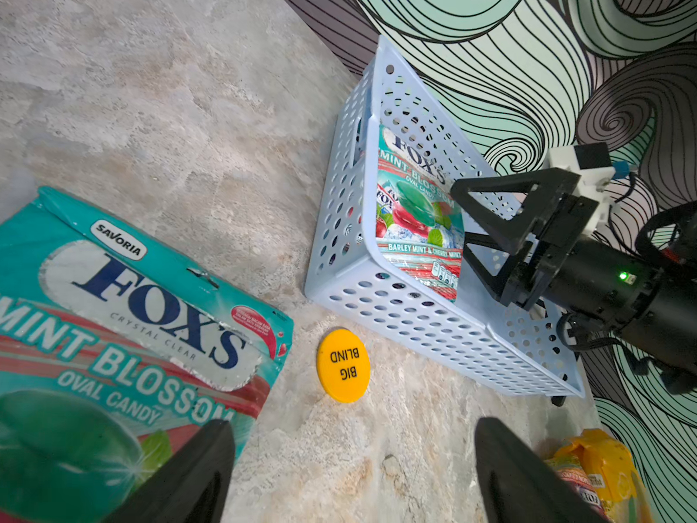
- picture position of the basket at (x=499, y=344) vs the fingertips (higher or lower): higher
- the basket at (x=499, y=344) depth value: 239 mm
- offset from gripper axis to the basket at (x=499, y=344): right by 119 mm, then down by 73 mm
